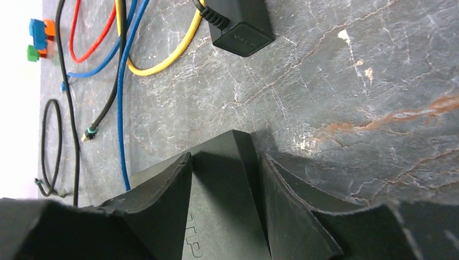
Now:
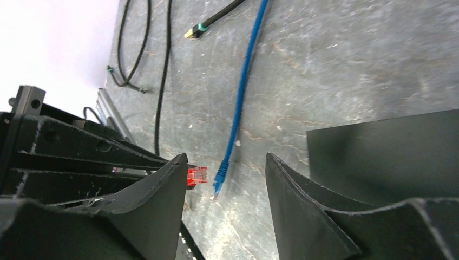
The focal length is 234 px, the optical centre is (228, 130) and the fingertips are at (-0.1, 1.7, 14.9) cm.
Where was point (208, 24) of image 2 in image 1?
[95, 127]
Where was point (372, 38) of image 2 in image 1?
[173, 120]
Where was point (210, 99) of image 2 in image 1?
[108, 188]
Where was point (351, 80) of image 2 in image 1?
[171, 150]
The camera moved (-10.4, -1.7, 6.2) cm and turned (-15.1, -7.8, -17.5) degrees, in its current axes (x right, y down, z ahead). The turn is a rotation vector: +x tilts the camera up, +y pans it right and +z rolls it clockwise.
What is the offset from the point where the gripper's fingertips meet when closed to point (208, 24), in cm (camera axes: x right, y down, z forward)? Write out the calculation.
In image 1: (95, 127)
Lens distortion: small
Without the rotation = (95, 127) rotated by (15.1, 7.8, 17.5) degrees = (144, 31)
Shift in x = 144 - 208 = -64 px
Pixels from centre = 144 - 228 = -84 px
Depth = (focal length × move right - pixels from centre × move ahead) / shift = (234 × (-10.4) - (-84) × 6.2) / (-64) = (-2433.6 - (-520.8)) / (-64) = -1912.8 / (-64) = 29.9 cm
Right of the camera = (x - centre x) × depth / focal length = (208 - 228) × 29.9 / 234 = -2.6 cm
Down from the camera = (y - centre y) × depth / focal length = (24 - 130) × 29.9 / 234 = -13.5 cm
Offset = (right, down, depth) - fingertips = (-2.6, -13.5, 29.9) - (-0.1, 1.7, 14.9) = (-2.5, -15.2, 15.0) cm
Would closing now pinch that exact spot? no
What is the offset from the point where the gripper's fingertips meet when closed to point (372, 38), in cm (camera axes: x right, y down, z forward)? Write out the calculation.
In image 1: (173, 120)
Lens distortion: small
Without the rotation = (173, 120) rotated by (15.1, 7.8, 17.5) degrees = (219, 46)
Shift in x = 219 - 372 = -153 px
Pixels from centre = 219 - 228 = -9 px
Depth = (focal length × move right - pixels from centre × move ahead) / shift = (234 × (-10.4) - (-9) × 6.2) / (-153) = (-2433.6 - (-55.8)) / (-153) = -2377.8 / (-153) = 15.5 cm
Right of the camera ≈ 9.7 cm
Down from the camera ≈ -6.2 cm
Offset = (right, down, depth) - fingertips = (9.7, -6.2, 15.5) - (-0.1, 1.7, 14.9) = (9.8, -7.9, 0.6) cm
Would closing now pinch that exact spot? no
